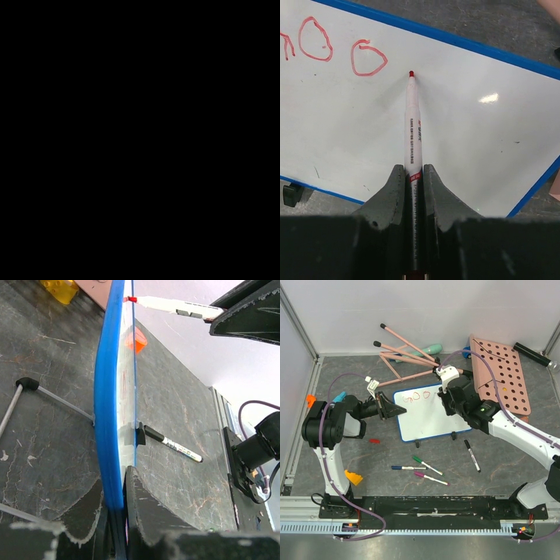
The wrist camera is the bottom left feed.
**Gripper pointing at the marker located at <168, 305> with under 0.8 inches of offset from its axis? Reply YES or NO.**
NO

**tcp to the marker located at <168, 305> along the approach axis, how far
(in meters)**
About 0.128 meters.

